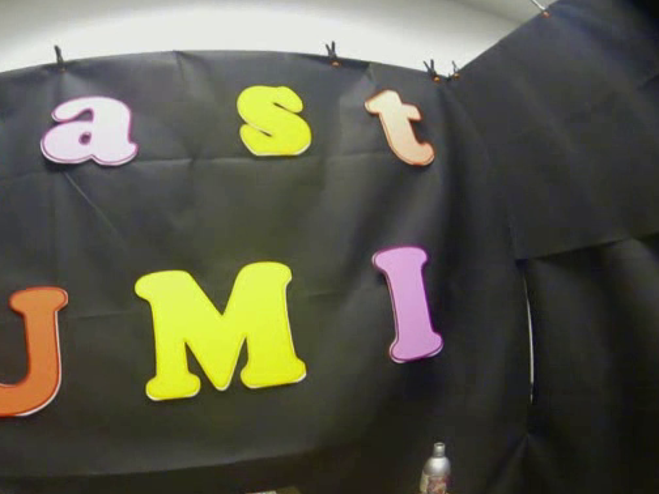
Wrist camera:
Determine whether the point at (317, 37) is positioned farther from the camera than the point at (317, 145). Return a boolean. True
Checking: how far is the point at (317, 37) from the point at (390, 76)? Approx. 261 mm
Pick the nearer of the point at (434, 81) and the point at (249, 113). The point at (249, 113)
